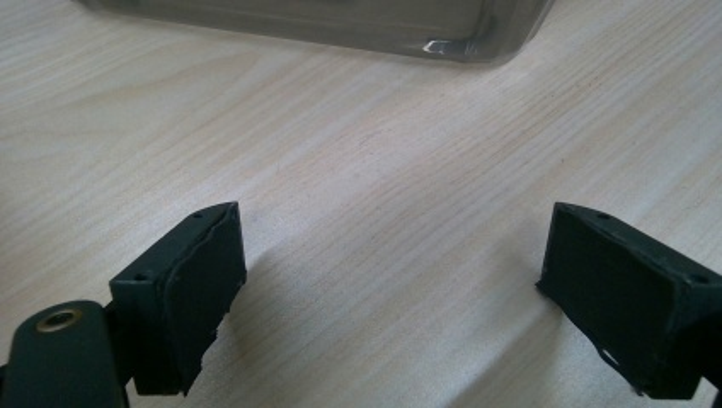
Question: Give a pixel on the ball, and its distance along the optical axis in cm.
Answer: There isn't a ball in this view.

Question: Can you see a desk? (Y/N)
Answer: Y

